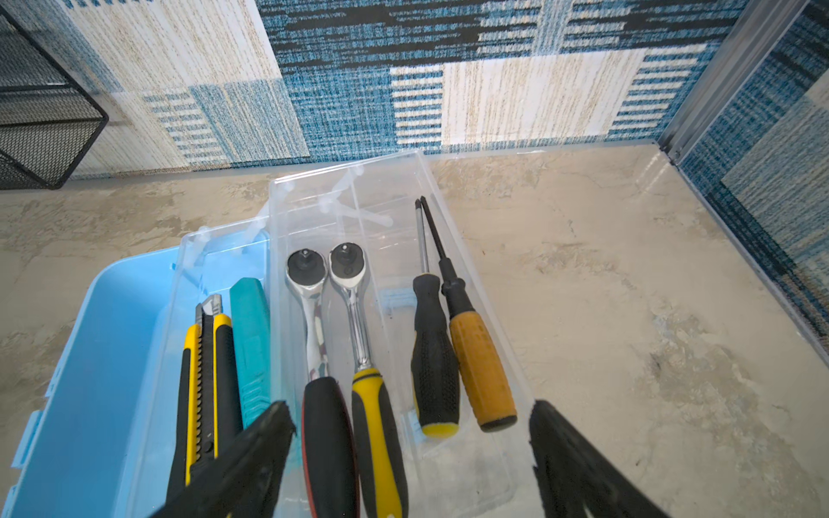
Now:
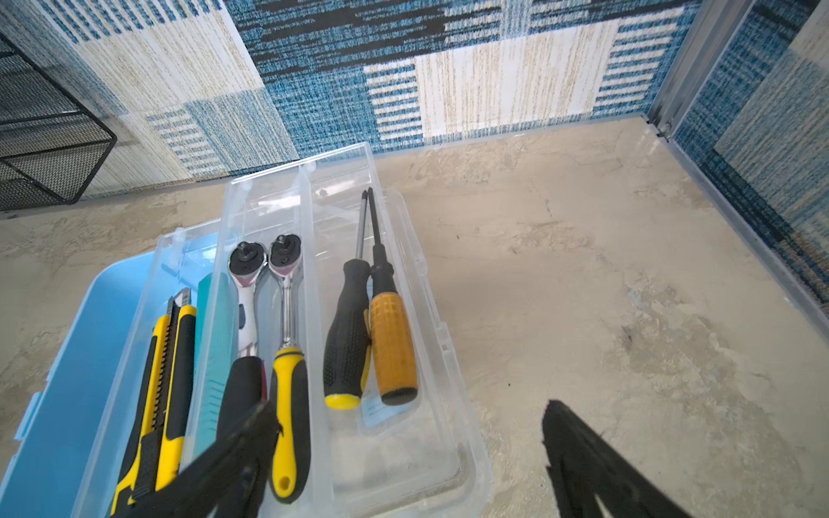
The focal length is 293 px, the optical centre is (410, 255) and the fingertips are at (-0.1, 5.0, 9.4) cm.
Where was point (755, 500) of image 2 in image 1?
out of view
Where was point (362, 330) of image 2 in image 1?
[451, 352]
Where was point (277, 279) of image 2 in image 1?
[341, 292]
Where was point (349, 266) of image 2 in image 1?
[422, 281]
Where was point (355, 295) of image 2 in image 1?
[436, 314]
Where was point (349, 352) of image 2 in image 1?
[447, 376]
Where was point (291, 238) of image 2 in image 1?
[353, 248]
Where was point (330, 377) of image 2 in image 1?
[431, 404]
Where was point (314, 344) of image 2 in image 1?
[388, 365]
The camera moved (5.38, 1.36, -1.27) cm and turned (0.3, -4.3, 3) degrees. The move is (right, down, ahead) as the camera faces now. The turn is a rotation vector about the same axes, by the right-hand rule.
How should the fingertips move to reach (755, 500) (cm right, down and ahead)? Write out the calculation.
Match in image 1: out of view, so can't triangulate
Depth ≈ 19.2 cm
Right of the camera ≈ 22.8 cm
Down from the camera ≈ 15.1 cm
From the fingertips = (right, down, depth) − fingertips = (22.8, 15.1, 19.2) − (-0.1, 5.0, 9.4) = (22.9, 10.1, 9.8) cm
Between the fingers? no
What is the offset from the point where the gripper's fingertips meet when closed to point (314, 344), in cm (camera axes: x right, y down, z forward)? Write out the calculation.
Match in image 1: (388, 365)
Lens distortion: small
Corrected for the turn = (388, 365) rotated by (-0.3, 4.3, -3) degrees = (416, 367)
Disparity in x = 416 − 314 = 102 px
Pixels from centre = 416 − 410 = 6 px
Depth = (focal length × move right − pixels from centre × move ahead) ÷ disparity = (293 × 5.38 − 6 × (-1.27)) ÷ 102 = (1576.34 − (-7.62)) ÷ 102 = 1583.96 ÷ 102 = 15.5 cm
Right of the camera ≈ -5.1 cm
Down from the camera ≈ 4.5 cm
From the fingertips = (right, down, depth) − fingertips = (-5.1, 4.5, 15.5) − (-0.1, 5.0, 9.4) = (-5.0, -0.5, 6.1) cm
Between the fingers? no
